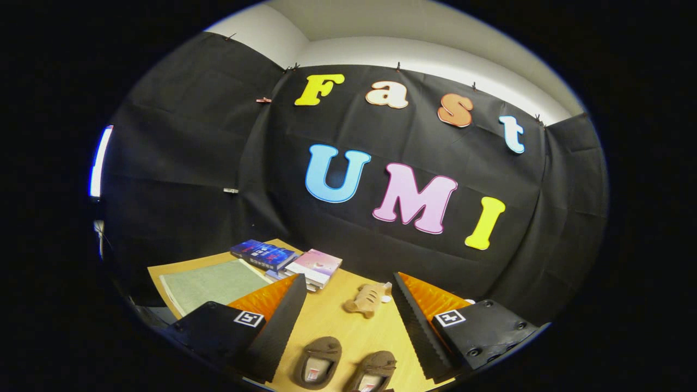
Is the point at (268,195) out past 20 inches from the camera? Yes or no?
yes
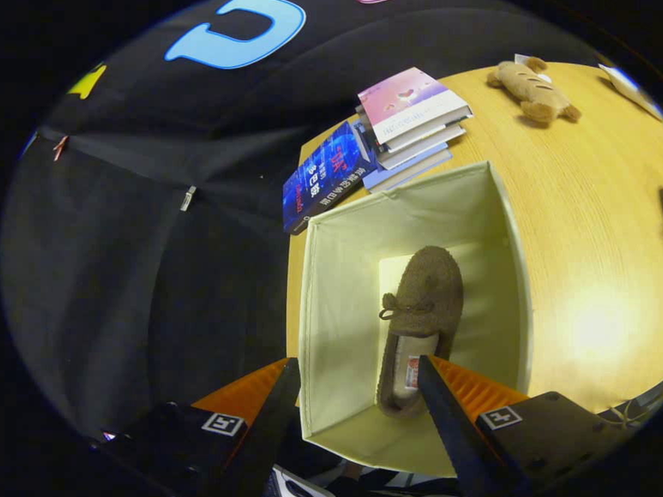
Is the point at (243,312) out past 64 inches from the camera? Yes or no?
no
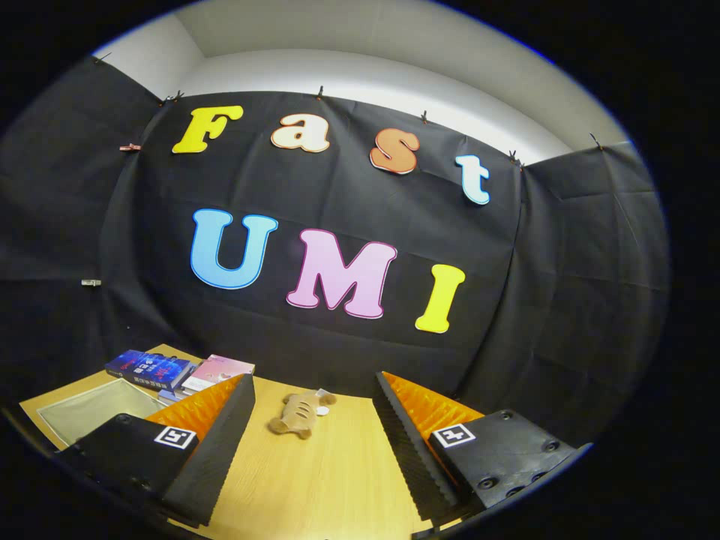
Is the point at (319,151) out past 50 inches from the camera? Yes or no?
no
